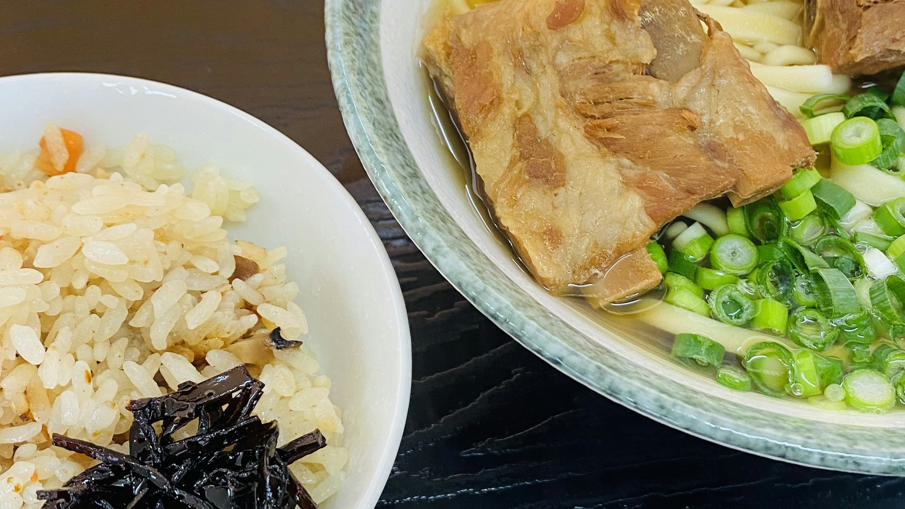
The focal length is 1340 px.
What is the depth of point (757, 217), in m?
0.312
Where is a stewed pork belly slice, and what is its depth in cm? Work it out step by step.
Position in the image: (605, 121)
Endpoints: (422, 49), (773, 189)
Apparent span = sqrt((773 - 422)^2 + (189 - 49)^2) = 378 px
True span: about 8.5 cm
Distance from the camera = focal length * true span / apparent span = 1340 * 8.5 / 378 = 30.1 cm
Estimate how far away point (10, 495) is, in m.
0.250
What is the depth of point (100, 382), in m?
0.264
